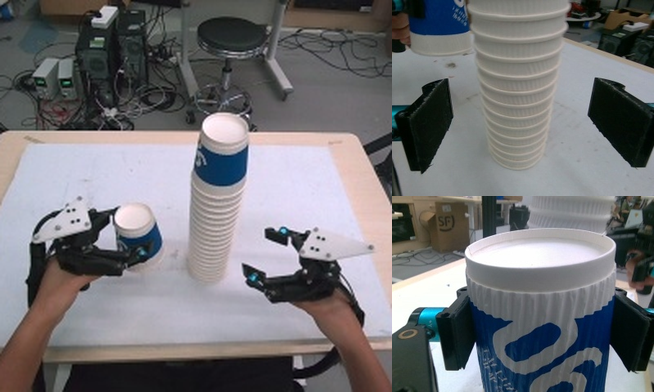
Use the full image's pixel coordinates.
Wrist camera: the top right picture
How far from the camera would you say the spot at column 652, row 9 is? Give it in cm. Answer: 295.9 centimeters
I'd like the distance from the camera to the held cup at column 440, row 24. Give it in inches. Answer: 7.6 inches
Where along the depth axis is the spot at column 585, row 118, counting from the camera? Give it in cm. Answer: 29.7 centimeters
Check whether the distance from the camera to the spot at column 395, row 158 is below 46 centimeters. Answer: yep
